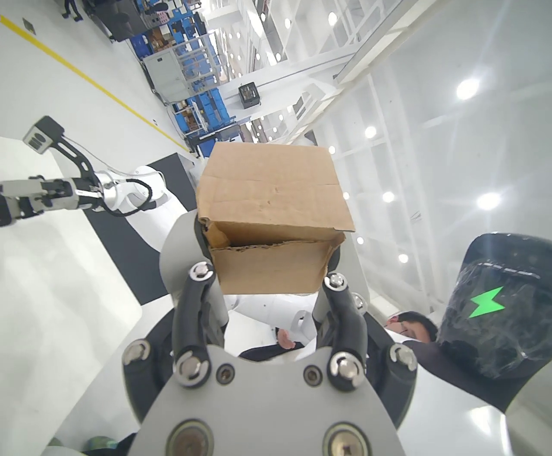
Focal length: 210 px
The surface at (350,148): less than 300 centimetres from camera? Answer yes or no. No
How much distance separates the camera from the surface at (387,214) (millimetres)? 6748 millimetres
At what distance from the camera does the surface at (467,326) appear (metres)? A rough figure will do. 0.29 metres
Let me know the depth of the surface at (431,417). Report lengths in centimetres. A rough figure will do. 21 centimetres
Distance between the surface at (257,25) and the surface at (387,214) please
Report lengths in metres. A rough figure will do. 7.42 metres
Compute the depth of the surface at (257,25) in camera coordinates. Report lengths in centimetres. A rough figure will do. 620 centimetres
